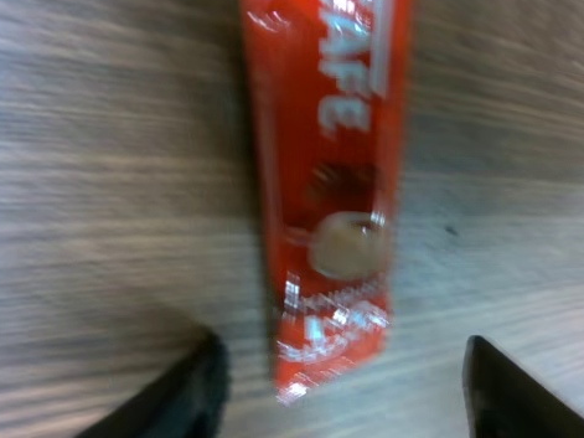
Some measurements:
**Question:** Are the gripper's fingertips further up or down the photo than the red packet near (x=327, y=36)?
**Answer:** down

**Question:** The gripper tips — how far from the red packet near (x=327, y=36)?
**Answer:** 7 cm

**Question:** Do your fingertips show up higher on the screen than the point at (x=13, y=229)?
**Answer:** no

